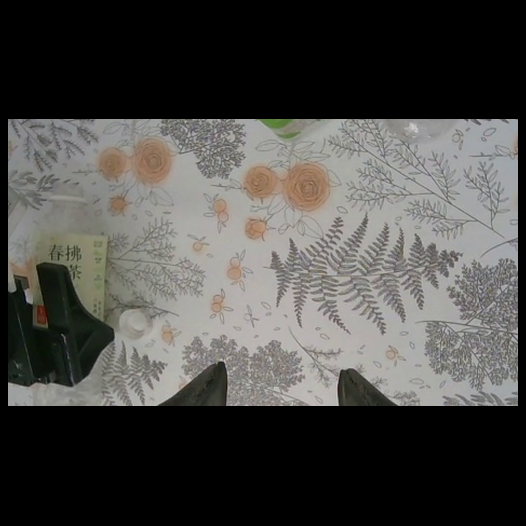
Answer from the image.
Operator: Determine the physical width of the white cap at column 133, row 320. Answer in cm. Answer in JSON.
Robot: {"value_cm": 3.4}
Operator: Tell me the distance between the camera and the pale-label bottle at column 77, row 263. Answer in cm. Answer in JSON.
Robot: {"value_cm": 37.4}
